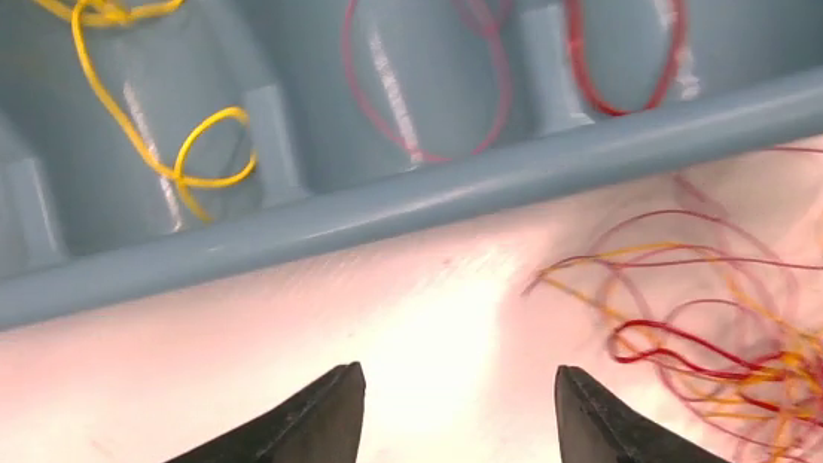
- How much farther forward along the tool axis is the teal plastic compartment tray at <814, 39> than the fingertips? In cm, please.
- 15.0 cm or so.
- In the left-right direction, how far is the teal plastic compartment tray at <814, 39> from the fingers? In cm, please.
- 14.1 cm right, roughly.
